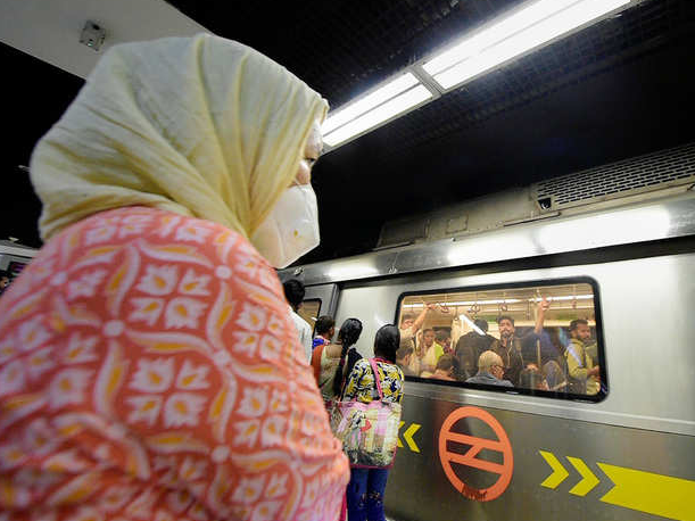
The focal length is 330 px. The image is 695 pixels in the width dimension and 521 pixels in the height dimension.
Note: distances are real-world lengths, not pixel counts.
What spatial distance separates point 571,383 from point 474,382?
0.57 meters

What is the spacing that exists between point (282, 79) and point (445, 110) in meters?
2.59

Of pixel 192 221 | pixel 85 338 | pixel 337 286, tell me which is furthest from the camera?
pixel 337 286

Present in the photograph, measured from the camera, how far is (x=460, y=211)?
11.7 ft

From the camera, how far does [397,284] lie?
2958 mm

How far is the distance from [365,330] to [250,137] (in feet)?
8.43

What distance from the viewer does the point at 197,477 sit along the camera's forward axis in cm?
36

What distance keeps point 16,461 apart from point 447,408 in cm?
237

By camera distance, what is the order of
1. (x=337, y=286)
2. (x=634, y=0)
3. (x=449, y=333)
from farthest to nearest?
(x=337, y=286) > (x=449, y=333) > (x=634, y=0)

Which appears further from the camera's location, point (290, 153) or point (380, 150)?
point (380, 150)

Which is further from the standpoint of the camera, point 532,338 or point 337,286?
point 337,286

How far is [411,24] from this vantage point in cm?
212

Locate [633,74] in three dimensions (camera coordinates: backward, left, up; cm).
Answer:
(-233, -202, 131)

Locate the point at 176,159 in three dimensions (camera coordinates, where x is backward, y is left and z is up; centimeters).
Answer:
(-50, 25, 15)

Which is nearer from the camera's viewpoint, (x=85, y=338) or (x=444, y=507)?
(x=85, y=338)

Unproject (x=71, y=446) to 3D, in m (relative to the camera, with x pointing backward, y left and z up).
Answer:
(-0.32, 0.26, -0.18)

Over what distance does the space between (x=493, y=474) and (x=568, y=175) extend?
2.47 m

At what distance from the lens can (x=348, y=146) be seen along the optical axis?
368 centimetres

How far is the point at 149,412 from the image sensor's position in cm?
35

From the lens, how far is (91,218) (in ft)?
1.41

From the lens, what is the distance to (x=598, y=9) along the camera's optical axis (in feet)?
5.63

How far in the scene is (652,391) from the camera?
5.47 feet

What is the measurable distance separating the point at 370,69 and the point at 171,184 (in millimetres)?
2445
